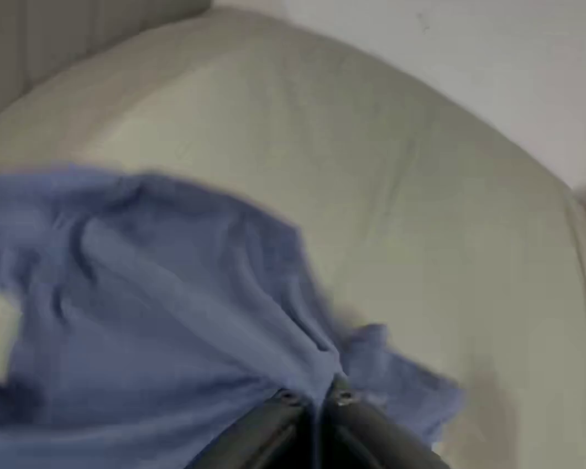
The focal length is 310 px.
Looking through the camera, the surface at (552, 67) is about 0.619 m away.
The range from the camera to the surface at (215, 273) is 0.264 m.
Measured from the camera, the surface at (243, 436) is 0.070 m away.
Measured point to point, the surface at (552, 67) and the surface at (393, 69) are 0.489 m apart.
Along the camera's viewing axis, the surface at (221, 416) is 0.206 m out.
